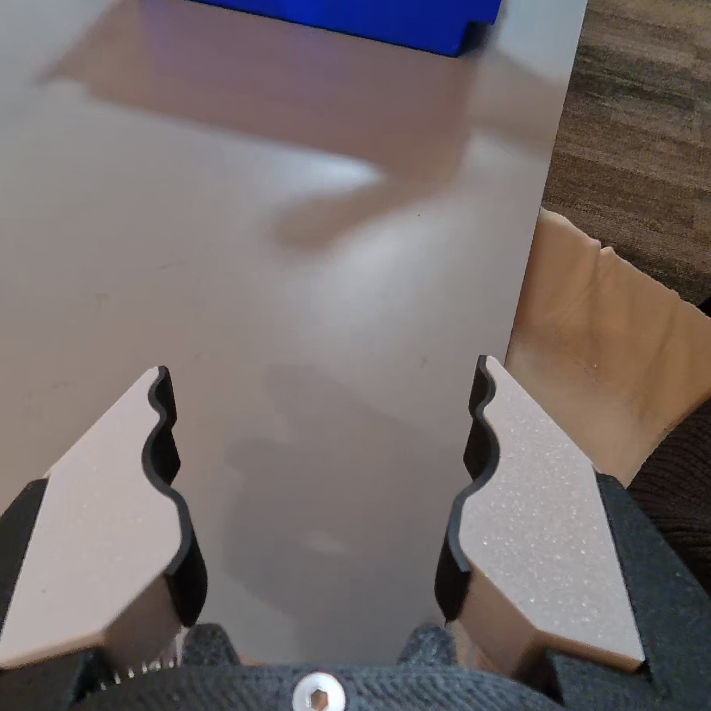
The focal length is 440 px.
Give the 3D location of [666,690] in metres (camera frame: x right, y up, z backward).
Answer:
(0.039, -0.043, -0.053)

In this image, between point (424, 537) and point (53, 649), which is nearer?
point (53, 649)

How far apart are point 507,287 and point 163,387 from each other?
0.637ft

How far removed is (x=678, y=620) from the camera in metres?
0.062

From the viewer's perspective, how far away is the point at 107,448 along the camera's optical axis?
8.8cm

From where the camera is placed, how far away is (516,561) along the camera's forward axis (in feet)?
0.227

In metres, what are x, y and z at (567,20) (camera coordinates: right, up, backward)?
(0.173, 0.274, -0.412)

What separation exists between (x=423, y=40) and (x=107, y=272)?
290 millimetres

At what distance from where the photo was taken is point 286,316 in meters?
0.225

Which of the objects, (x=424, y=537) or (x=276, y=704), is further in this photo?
(x=424, y=537)

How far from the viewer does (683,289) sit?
4.240 feet

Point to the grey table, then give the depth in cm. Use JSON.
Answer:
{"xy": [87, 249], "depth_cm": 23.4}

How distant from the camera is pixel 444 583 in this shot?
7.5 cm

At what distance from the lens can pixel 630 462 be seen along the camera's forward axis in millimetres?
272

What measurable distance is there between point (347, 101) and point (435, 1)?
0.299ft

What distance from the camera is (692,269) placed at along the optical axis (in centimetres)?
133.8

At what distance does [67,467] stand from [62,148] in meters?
0.272
